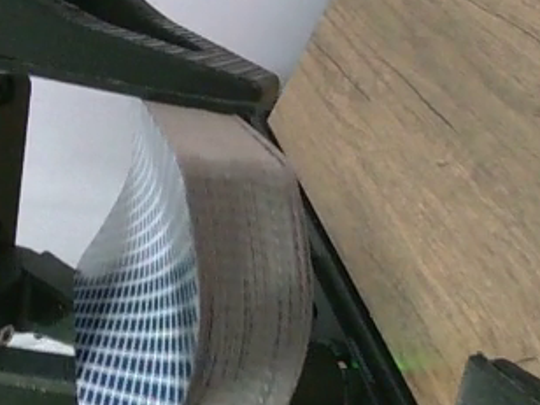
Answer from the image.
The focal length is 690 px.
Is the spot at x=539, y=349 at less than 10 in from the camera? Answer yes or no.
no
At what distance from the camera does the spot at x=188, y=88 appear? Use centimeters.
The spot at x=188, y=88 sits about 11.3 cm away.
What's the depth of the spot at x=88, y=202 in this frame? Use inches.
27.3 in from the camera.
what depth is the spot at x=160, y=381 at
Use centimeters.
Around 10.1 cm.
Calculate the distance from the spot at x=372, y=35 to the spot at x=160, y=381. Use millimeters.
Looks like 420 mm.
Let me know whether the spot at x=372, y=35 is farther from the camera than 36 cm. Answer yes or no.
yes
